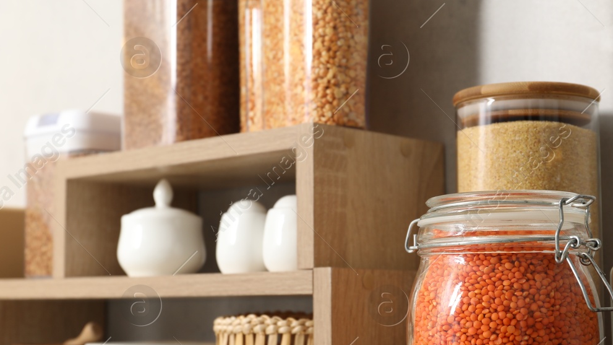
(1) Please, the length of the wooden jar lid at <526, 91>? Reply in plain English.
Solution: Looks like 107mm.
